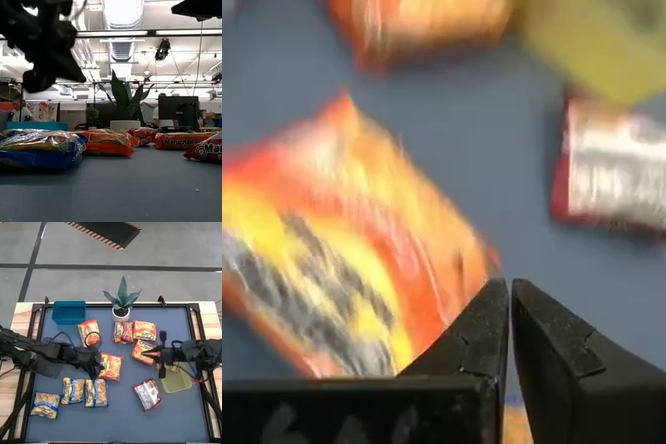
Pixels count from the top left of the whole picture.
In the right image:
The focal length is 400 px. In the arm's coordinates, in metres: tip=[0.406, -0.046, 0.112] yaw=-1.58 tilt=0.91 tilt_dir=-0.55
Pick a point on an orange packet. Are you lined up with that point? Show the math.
Orange packet: at (321, 270)
Where the gripper would land if lowered vertically: (394, 331)
Offset right in the image: about -0.033 m
Offset up in the image: about 0.022 m
Image right, in the arm's axes = (cos(yaw), sin(yaw)) = (cos(-1.58), sin(-1.58)) = (-0.009, -1.000)
Image up, in the arm's axes = (-sin(yaw), cos(yaw)) = (1.000, -0.009)
Move = offset right * image right + offset up * image up = -0.033 * (-0.009, -1.000) + 0.022 * (1.000, -0.009) = (0.022, 0.033) m
Target = tip + move = (0.406, -0.046) + (0.022, 0.033) = (0.428, -0.013) m
Length of the move = sqrt(0.022^2 + 0.033^2) = 0.040 m
Lined up (within 0.02 m)? 0.040 >= 0.02, so no
